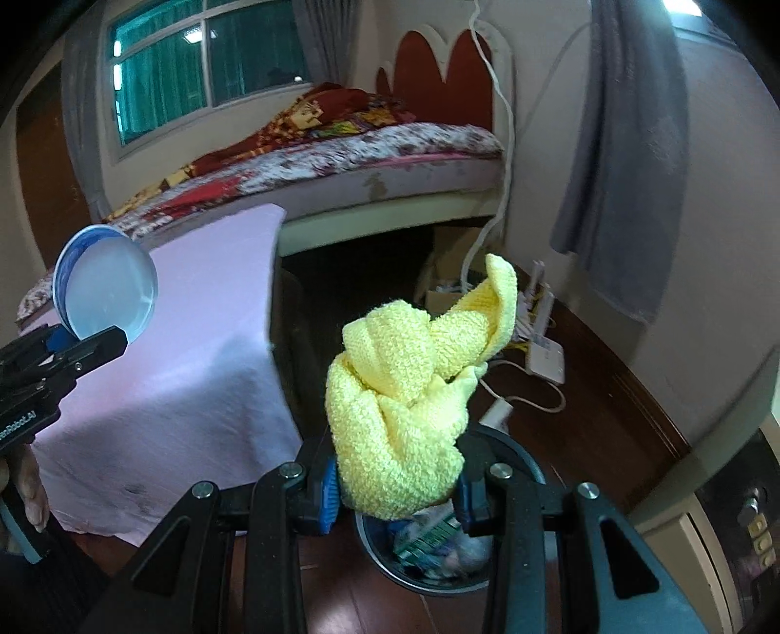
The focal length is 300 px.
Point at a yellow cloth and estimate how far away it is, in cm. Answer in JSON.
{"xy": [396, 417], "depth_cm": 8.8}
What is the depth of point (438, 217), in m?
0.88
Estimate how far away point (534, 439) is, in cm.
61.2
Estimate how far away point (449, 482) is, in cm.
7.7
